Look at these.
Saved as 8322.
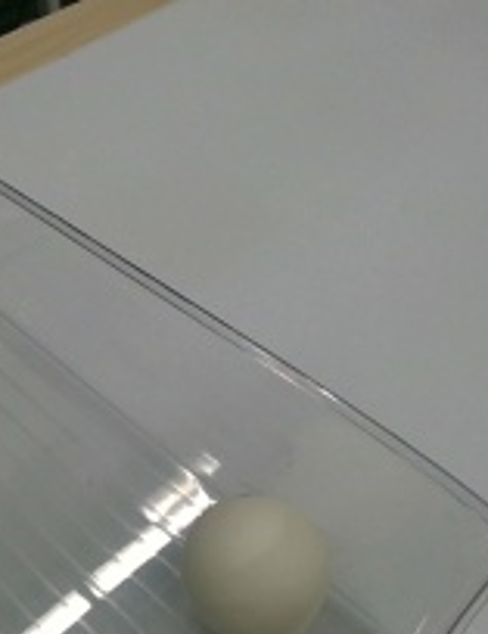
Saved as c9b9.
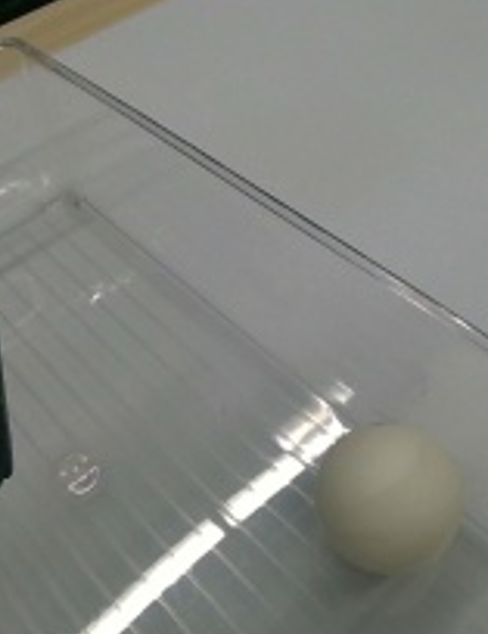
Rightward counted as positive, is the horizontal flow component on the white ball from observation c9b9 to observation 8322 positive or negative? Negative.
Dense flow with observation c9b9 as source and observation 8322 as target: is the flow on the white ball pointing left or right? Left.
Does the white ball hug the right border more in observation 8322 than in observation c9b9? No.
